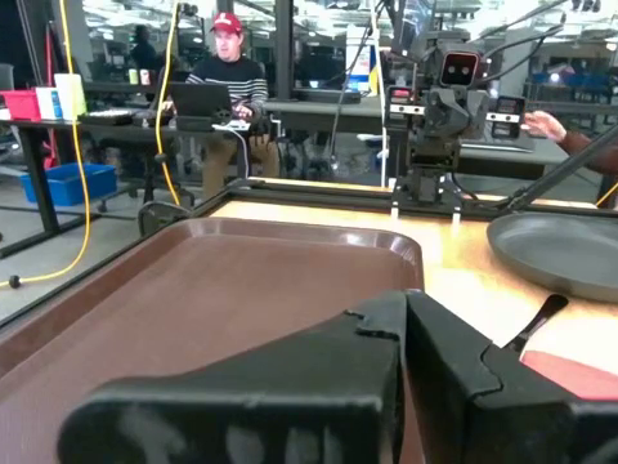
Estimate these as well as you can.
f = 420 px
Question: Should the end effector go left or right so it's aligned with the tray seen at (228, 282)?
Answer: left

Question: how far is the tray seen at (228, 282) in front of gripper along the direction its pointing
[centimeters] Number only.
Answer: 34.9

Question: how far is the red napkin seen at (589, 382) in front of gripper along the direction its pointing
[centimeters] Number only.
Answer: 18.3

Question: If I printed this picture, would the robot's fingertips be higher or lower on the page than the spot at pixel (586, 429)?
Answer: higher

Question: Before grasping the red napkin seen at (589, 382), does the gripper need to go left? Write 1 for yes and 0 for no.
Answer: 0

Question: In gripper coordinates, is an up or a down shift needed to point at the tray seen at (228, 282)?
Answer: down

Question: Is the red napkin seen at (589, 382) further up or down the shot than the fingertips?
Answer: down

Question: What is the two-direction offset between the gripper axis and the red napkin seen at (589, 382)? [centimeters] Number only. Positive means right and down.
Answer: (18.2, 17.3)

